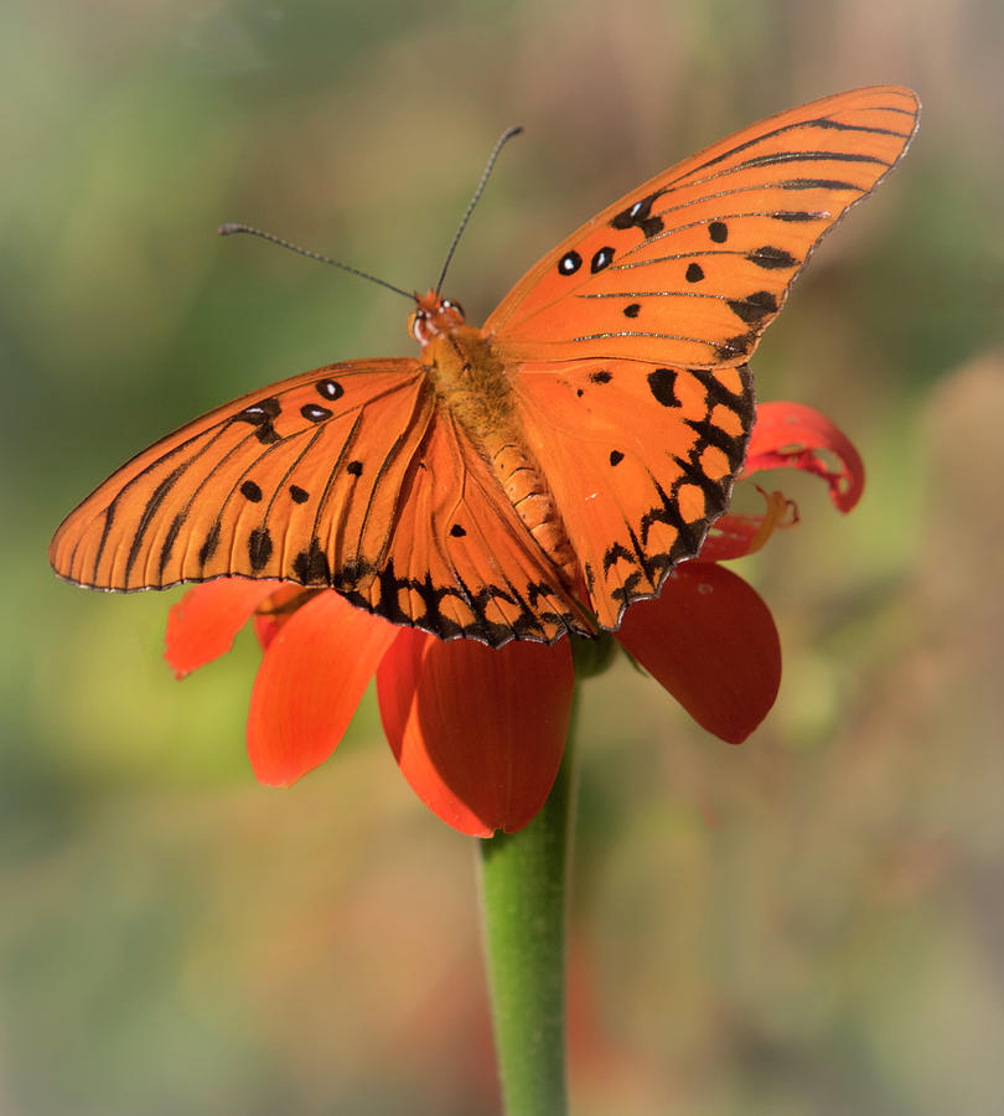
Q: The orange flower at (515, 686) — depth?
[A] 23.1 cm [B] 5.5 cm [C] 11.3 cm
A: [C]
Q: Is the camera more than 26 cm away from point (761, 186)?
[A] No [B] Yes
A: [A]
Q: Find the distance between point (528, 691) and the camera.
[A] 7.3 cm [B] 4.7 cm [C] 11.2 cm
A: [C]
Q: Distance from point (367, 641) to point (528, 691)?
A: 1.5 cm.
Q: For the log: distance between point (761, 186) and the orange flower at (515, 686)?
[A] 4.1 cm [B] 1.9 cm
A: [A]
